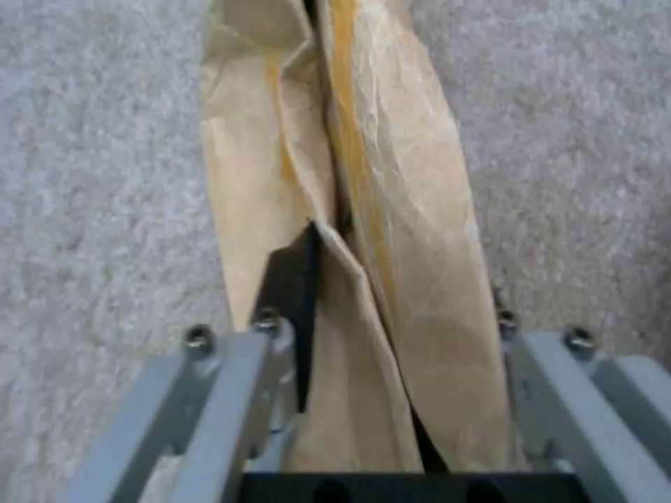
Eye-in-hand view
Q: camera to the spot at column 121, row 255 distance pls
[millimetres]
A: Approximately 143 mm
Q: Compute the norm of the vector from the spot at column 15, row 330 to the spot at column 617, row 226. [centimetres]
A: Approximately 23.9 cm
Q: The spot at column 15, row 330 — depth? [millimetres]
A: Approximately 144 mm
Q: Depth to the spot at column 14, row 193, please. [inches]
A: Approximately 6.1 in
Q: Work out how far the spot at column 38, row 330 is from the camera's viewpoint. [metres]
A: Approximately 0.143 m
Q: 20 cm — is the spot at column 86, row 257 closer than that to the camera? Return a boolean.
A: True
